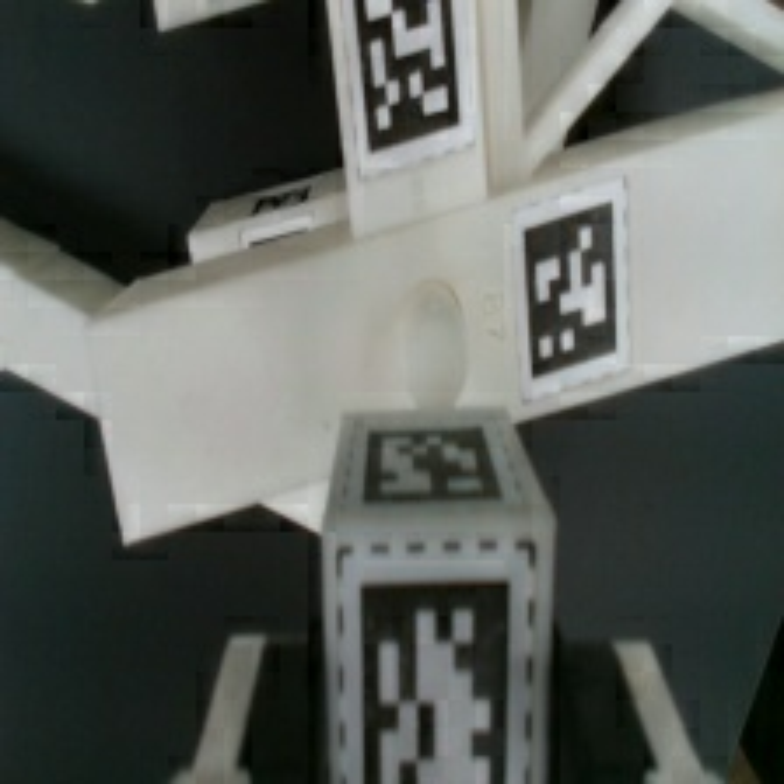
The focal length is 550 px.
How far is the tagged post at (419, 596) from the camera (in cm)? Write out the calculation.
Real span ≈ 3.0 cm
Edges: (323, 596), (551, 596)
Apparent span = 551 - 323 = 228 px
Distance from the camera = focal length · real span / apparent span = 550 · 3.0 / 228 = 7.2 cm
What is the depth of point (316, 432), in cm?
12.8
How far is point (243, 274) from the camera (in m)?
0.123
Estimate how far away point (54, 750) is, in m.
0.255
